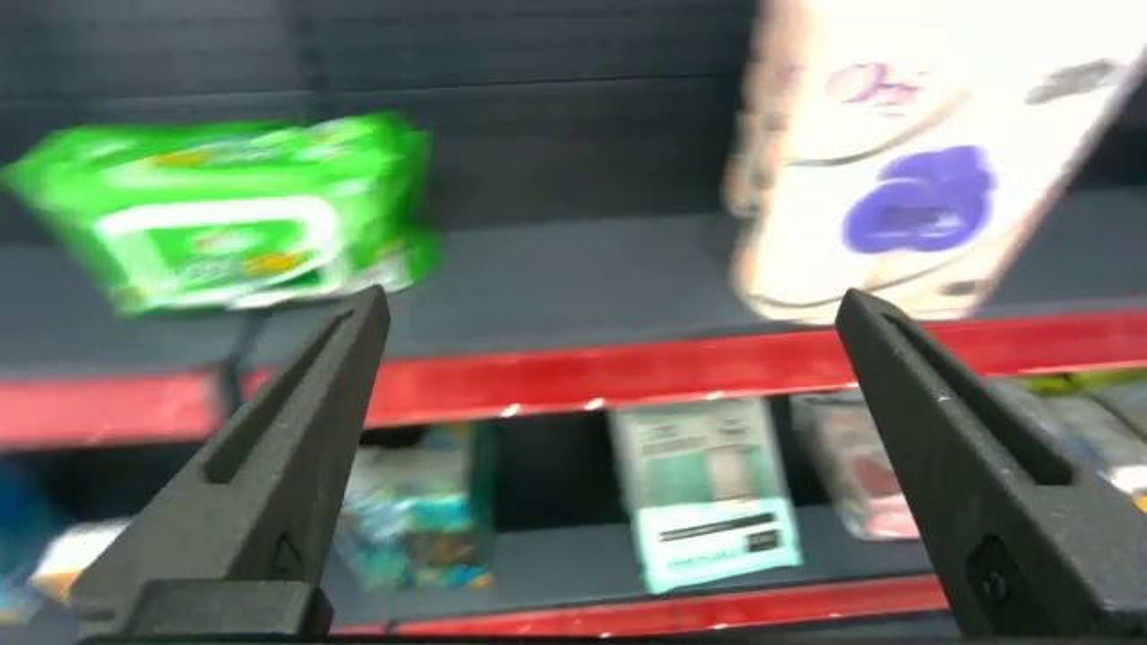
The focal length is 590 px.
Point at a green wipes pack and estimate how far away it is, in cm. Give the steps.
Pixel: (237, 215)
Edges: (217, 124), (224, 307)
Apparent size = √((224 − 217)² + (307 − 124)²) = 183 px
Real size ≈ 11.2 cm
Distance from the camera = focal length × real size ÷ apparent size = 590 × 11.2 ÷ 183 = 36.1 cm
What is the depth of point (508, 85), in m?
0.531
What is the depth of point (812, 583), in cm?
66.2
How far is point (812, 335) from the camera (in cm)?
37.3
